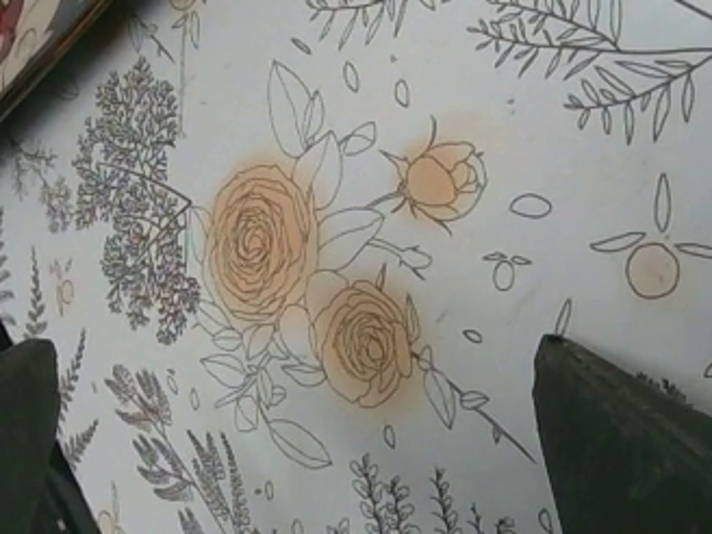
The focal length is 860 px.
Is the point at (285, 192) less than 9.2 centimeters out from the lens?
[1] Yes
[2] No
[2] No
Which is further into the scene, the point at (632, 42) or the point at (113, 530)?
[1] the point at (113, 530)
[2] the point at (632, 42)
[1] the point at (113, 530)
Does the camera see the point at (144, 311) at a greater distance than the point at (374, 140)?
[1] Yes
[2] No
[1] Yes
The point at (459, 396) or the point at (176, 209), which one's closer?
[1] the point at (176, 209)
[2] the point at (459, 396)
[2] the point at (459, 396)
